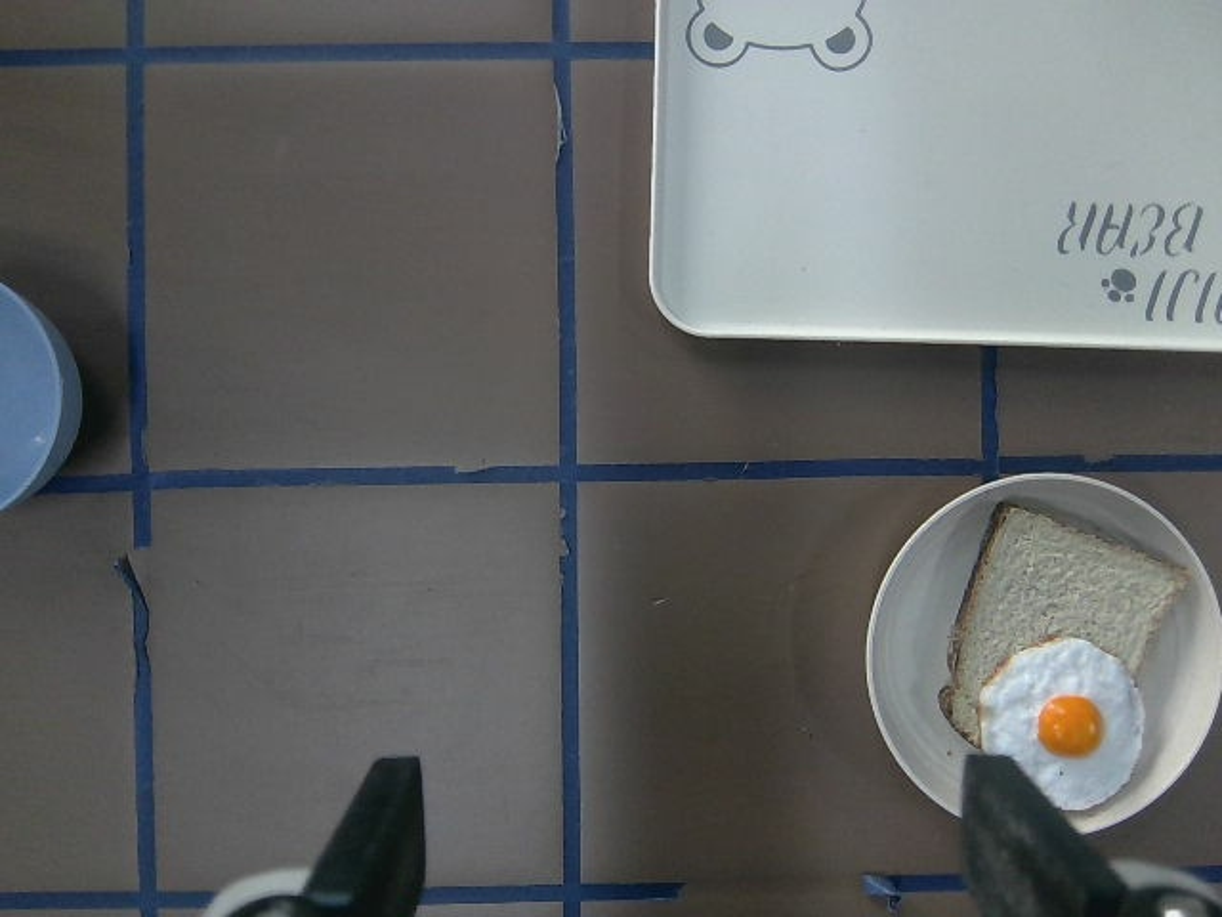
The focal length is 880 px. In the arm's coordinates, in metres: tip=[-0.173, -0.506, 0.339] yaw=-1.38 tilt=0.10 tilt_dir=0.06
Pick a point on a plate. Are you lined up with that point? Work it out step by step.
Plate: pixel (923, 587)
Going straight down, the gripper lands at: (631, 561)
Error right in the picture ≈ 0.164 m
Error up in the picture ≈ -0.016 m
Picture right, in the arm's axes = (cos(yaw), sin(yaw)) = (cos(-1.38), sin(-1.38)) = (0.190, -0.982)
Picture up, in the arm's axes = (-sin(yaw), cos(yaw)) = (0.982, 0.190)
Move = error right * picture right + error up * picture up = 0.164 * (0.190, -0.982) + (-0.016) * (0.982, 0.190) = (0.015, -0.164) m
Target = tip + move = (-0.173, -0.506) + (0.015, -0.164) = (-0.158, -0.670) m
Length of the move = sqrt(0.015^2 + (-0.164)^2) = 0.165 m
Lined up (within 0.02 m)? 0.165 >= 0.02, so no
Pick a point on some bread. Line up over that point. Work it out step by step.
Bread: pixel (1051, 581)
Going straight down, the gripper lands at: (631, 561)
Error right in the picture ≈ 0.229 m
Error up in the picture ≈ -0.012 m
Picture right, in the arm's axes = (cos(yaw), sin(yaw)) = (cos(-1.38), sin(-1.38)) = (0.190, -0.982)
Picture up, in the arm's axes = (-sin(yaw), cos(yaw)) = (0.982, 0.190)
Move = error right * picture right + error up * picture up = 0.229 * (0.190, -0.982) + (-0.012) * (0.982, 0.190) = (0.032, -0.227) m
Target = tip + move = (-0.173, -0.506) + (0.032, -0.227) = (-0.141, -0.733) m
Length of the move = sqrt(0.032^2 + (-0.227)^2) = 0.229 m
Lined up before moving (within 0.02 m)? 0.229 >= 0.02, so no
